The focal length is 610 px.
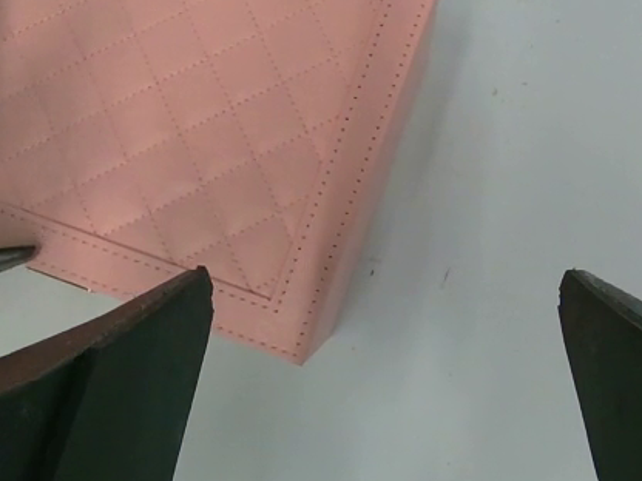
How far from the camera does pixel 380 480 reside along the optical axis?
0.331m

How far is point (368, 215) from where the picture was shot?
11.38 inches

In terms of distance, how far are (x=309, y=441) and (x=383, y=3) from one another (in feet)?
0.755

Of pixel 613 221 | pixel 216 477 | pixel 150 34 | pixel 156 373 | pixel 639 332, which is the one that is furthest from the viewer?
pixel 216 477

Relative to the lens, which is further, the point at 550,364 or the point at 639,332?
the point at 550,364

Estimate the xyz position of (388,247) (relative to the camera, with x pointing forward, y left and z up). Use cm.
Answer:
(33.9, -3.8, -0.4)

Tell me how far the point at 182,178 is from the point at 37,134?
6.3 cm

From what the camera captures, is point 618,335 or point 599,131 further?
point 599,131

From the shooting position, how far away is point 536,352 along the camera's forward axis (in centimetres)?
32.3

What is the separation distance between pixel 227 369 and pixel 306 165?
154 millimetres

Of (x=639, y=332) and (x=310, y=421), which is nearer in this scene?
(x=639, y=332)

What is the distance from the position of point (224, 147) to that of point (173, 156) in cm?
2.1

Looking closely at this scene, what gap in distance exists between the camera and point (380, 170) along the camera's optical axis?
26.9 centimetres

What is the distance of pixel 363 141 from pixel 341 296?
0.338 ft

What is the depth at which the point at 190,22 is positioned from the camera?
0.250 m

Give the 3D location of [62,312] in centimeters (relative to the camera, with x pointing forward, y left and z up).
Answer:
(36.1, 14.5, -4.0)

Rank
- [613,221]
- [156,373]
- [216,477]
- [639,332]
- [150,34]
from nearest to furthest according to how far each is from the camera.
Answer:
[639,332], [156,373], [150,34], [613,221], [216,477]

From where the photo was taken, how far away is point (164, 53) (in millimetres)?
250

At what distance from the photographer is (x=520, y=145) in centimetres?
33.1

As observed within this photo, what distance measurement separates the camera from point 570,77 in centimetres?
32.9

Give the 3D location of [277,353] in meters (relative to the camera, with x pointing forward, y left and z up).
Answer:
(0.236, 0.016, -0.043)

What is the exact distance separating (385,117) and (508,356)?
16.3 centimetres

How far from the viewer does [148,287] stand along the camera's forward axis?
0.802ft
